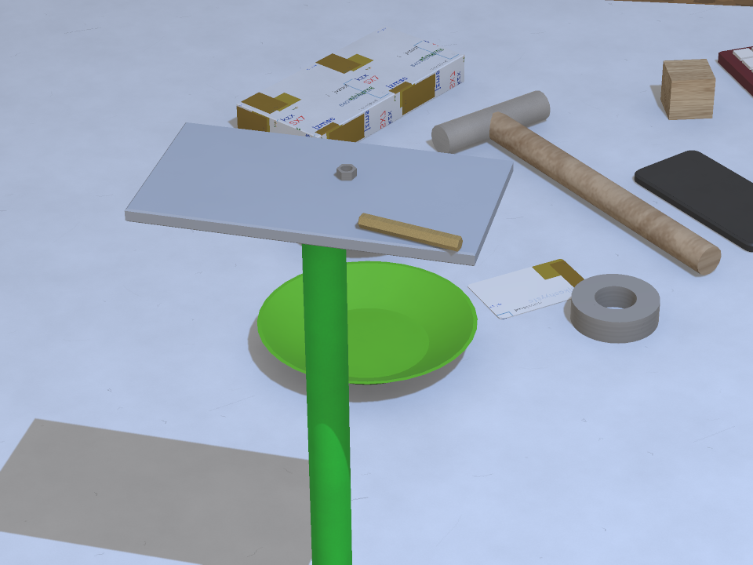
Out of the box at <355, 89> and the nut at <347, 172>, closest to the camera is the nut.
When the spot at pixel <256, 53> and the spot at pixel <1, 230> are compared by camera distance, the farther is the spot at pixel <256, 53>.
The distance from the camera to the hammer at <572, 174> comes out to 1.76m.
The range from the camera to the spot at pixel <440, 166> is 1.18m.
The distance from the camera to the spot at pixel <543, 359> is 1.57m.
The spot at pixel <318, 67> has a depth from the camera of 1.91m.
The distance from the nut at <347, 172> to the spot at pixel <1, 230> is 0.64m.
